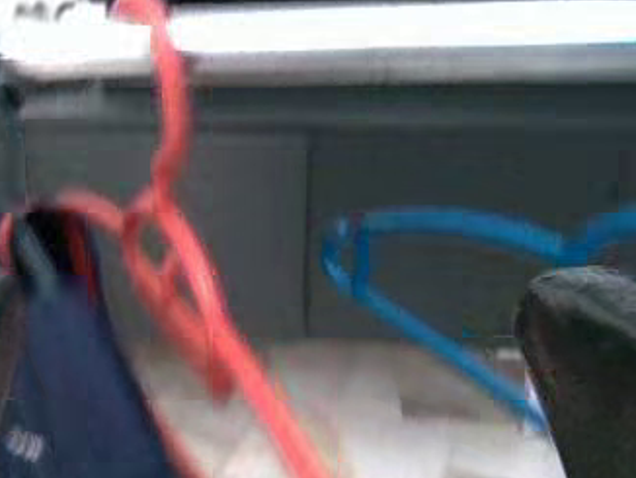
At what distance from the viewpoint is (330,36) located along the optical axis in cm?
25.7

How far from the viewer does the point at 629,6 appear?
0.841 ft

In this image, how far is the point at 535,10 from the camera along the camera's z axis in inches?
10.11

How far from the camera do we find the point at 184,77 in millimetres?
262

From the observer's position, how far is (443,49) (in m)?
0.26

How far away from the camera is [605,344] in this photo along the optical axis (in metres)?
0.09

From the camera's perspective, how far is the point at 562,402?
0.10m

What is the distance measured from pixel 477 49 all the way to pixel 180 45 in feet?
0.31

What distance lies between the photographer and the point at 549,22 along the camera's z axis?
256 millimetres

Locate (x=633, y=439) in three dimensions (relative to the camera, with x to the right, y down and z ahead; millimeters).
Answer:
(31, 20, 82)

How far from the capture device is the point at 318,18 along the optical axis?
0.26 metres

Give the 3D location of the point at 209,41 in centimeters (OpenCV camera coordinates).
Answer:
(-3.5, -6.4, 25.7)

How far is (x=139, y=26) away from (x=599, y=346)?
210 millimetres

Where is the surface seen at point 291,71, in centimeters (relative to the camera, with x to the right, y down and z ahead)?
(-0.9, -5.5, 26.0)
